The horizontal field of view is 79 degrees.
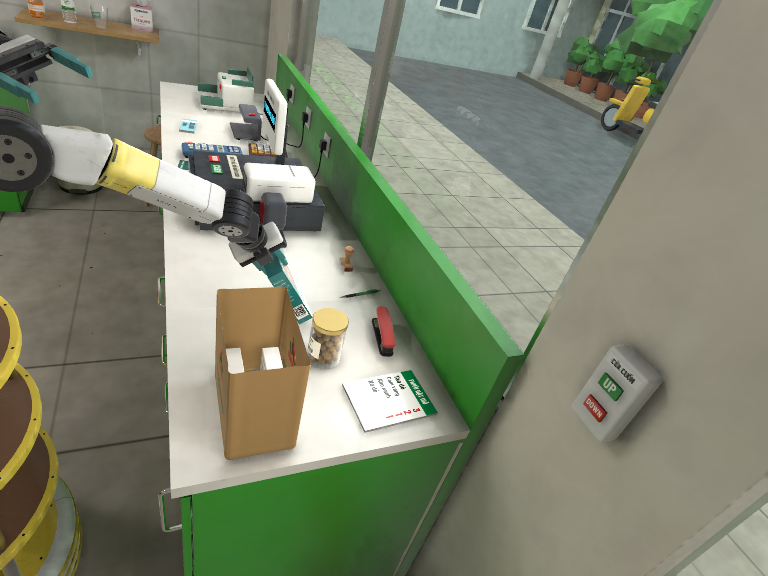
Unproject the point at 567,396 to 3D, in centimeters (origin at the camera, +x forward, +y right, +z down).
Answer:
(88.2, 34.4, 20.4)

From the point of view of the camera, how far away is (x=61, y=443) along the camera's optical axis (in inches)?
67.92

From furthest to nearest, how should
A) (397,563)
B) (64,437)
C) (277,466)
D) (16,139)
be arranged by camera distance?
(64,437) → (397,563) → (277,466) → (16,139)

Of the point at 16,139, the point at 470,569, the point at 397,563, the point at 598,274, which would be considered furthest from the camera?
the point at 397,563

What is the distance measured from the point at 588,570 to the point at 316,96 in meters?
2.061

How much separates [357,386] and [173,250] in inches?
28.29

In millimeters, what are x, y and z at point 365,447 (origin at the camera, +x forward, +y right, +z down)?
(993, -39, 337)

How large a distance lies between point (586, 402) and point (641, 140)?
0.444 meters

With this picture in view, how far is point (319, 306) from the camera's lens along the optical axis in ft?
4.386

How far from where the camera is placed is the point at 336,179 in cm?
188.6

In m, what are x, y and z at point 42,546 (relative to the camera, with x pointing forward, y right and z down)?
(1.280, -0.931, 0.705)

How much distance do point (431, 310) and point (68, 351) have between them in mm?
1734

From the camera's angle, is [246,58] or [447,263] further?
[246,58]

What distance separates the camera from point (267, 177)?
58.42 inches

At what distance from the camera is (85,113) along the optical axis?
310.6 centimetres

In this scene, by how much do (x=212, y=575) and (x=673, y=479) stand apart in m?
0.986

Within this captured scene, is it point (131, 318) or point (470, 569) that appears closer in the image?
point (470, 569)

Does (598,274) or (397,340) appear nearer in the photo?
(598,274)

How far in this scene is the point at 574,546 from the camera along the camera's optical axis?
881 mm

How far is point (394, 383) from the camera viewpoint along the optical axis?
1149 mm

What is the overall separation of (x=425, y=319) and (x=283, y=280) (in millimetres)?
396

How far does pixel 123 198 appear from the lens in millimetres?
3156

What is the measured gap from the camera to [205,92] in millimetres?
2546
